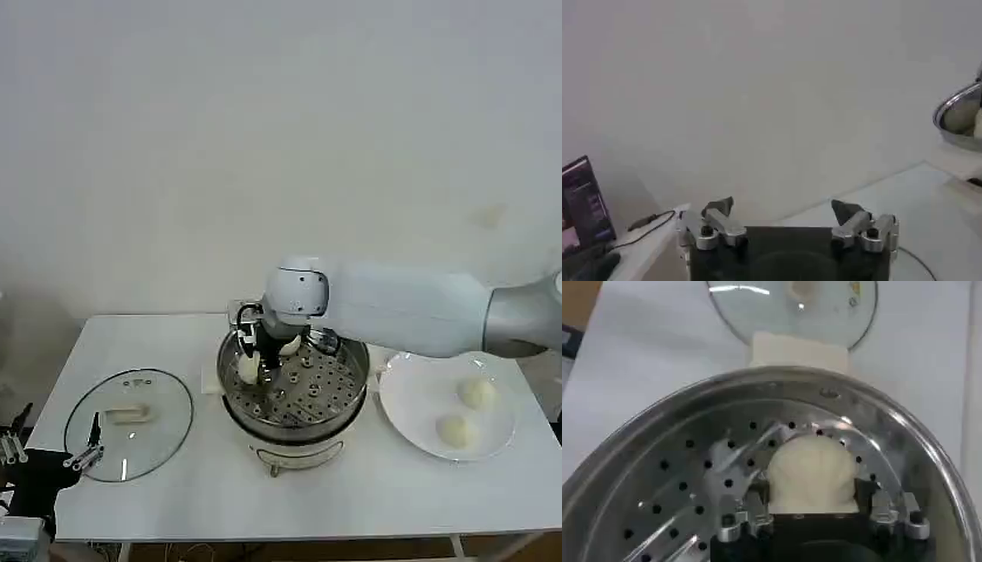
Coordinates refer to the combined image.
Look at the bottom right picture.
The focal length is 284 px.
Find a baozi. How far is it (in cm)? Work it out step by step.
Location: (812, 476)
Endpoints: (766, 475), (856, 473)
Apparent size = √((856 − 766)² + (475 − 473)²) = 90 px
Physical size ≈ 5.9 cm
Depth = focal length × physical size / apparent size = 284 × 5.9 / 90 = 18.6 cm
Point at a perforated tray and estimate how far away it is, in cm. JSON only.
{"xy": [685, 495], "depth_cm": 22.3}
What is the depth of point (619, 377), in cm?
35.9
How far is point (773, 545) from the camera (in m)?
0.118
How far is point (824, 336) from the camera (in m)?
0.442
